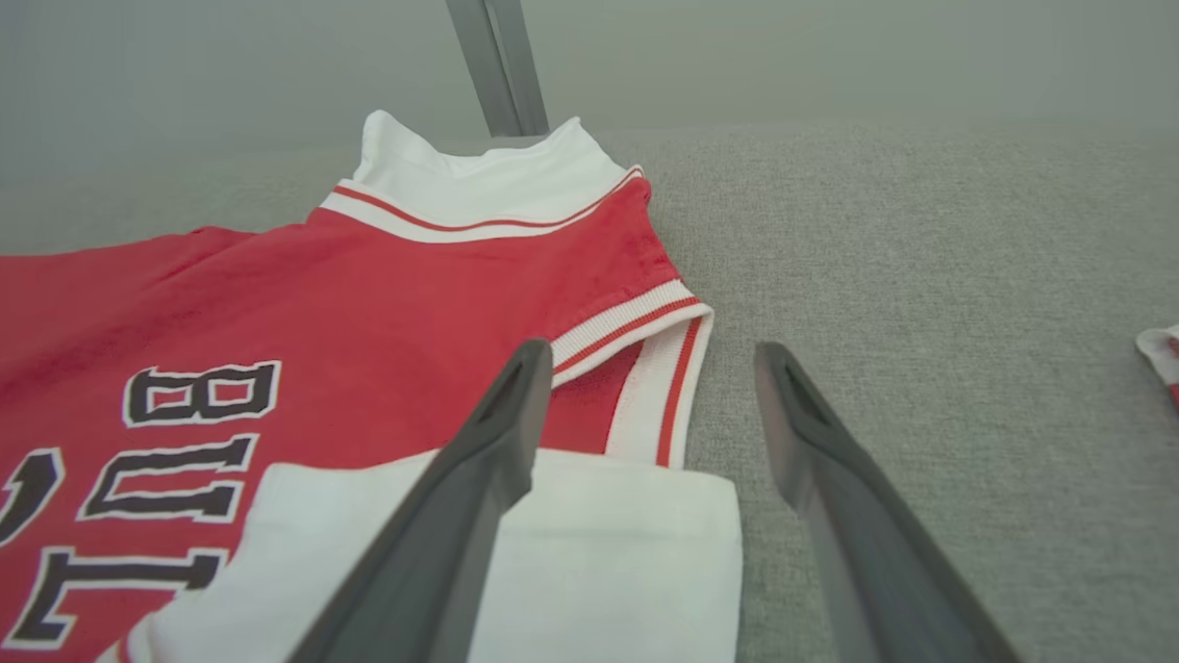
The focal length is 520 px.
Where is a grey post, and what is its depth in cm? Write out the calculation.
Pixel: (488, 35)
Edges: (459, 43), (525, 27)
Size in pixels = sqrt((525 - 459)^2 + (43 - 27)^2) = 68 px
Real size: about 7.8 cm
Depth = focal length * real size / size in pixels = 520 * 7.8 / 68 = 59.6 cm
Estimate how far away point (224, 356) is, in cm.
18.9
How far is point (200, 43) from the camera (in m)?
0.589
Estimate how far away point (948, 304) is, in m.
0.179
